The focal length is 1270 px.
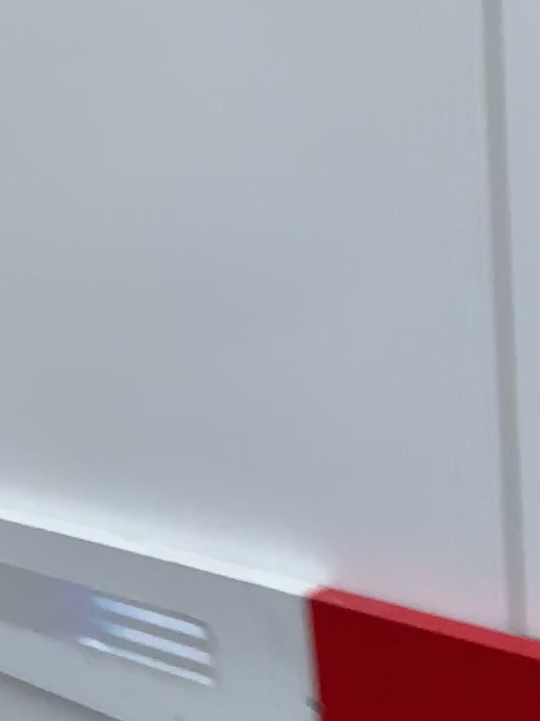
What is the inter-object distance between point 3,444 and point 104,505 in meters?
0.14

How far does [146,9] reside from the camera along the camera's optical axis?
2.86 feet

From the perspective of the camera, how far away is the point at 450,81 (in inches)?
27.4

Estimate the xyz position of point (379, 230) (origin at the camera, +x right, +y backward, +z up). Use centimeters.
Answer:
(6, -75, 8)

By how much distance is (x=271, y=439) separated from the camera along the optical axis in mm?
851

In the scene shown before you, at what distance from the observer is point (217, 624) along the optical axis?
884 millimetres

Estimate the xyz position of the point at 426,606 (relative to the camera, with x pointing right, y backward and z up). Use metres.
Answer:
(0.09, -0.77, -0.15)

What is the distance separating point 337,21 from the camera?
749mm

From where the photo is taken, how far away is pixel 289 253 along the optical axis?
0.81 meters

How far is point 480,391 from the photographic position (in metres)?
0.72

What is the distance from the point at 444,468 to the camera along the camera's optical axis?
75 cm

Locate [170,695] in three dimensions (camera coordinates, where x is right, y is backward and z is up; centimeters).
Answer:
(-7, -95, -25)

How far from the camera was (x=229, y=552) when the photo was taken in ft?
2.95
